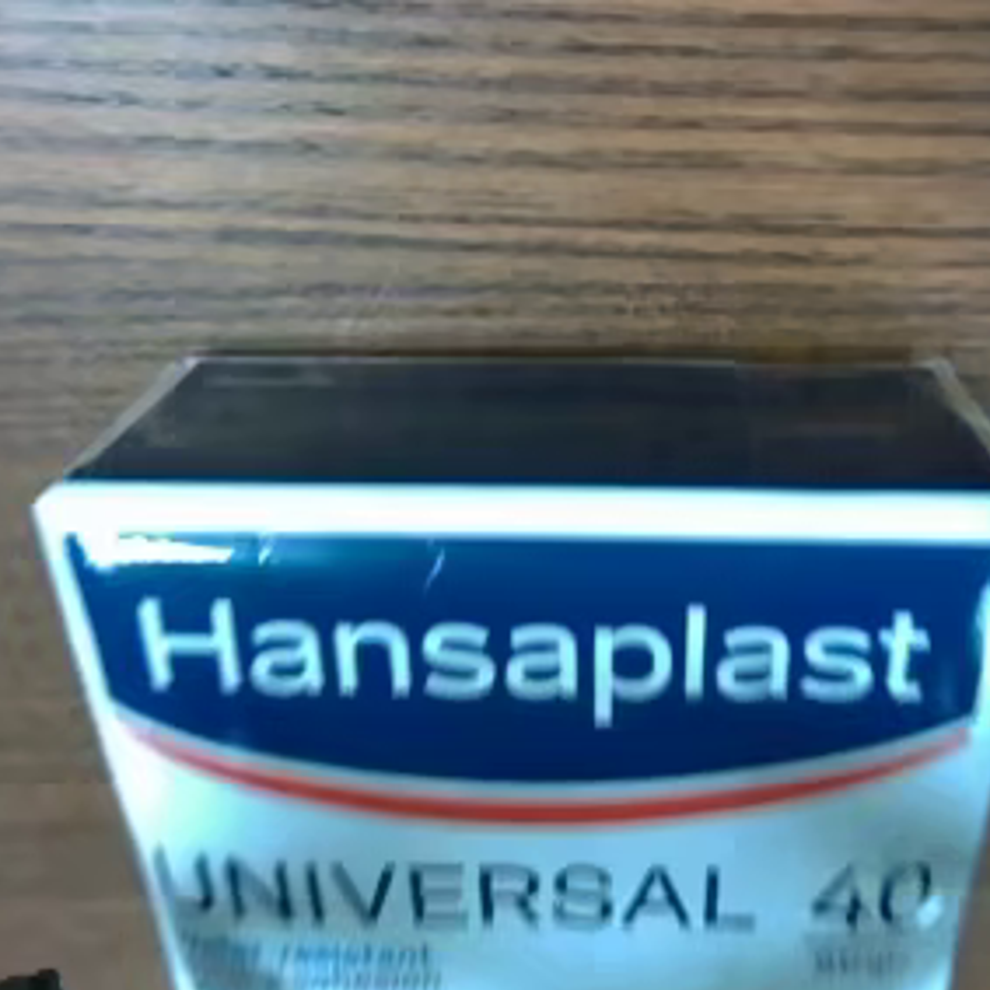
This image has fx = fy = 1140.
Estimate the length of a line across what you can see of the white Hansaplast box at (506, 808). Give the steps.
Actual size ≈ 7.8 cm
Endpoints: (124, 808), (988, 808)
Apparent size = 988 - 124 = 864 px
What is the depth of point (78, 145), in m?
0.109
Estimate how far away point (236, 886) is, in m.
0.105
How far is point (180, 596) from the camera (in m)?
0.090
